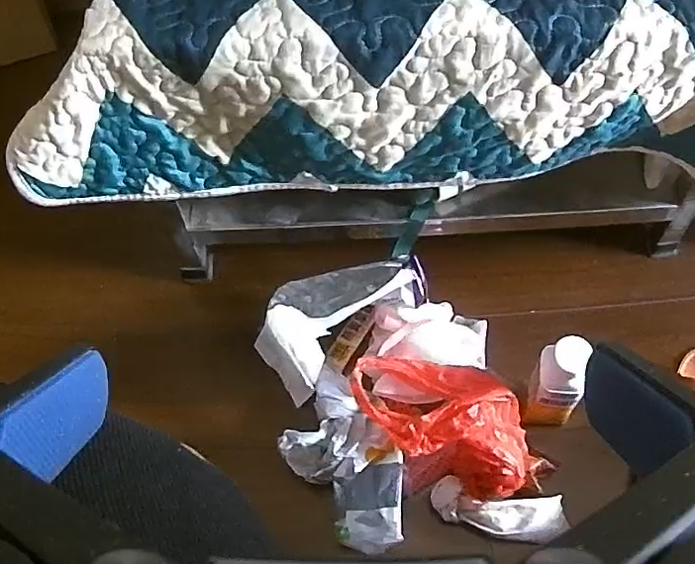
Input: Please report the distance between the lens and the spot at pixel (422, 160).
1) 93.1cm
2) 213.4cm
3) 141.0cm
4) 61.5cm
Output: 4
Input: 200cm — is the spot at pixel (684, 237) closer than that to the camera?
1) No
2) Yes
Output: 2
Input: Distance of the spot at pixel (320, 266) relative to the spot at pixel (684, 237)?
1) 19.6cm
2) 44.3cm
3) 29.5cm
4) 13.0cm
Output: 2
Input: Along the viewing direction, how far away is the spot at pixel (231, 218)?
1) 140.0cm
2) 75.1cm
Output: 2
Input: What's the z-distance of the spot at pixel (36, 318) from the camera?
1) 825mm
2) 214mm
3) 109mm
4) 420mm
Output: 1
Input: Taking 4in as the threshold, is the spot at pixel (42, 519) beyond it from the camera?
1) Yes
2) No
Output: 2
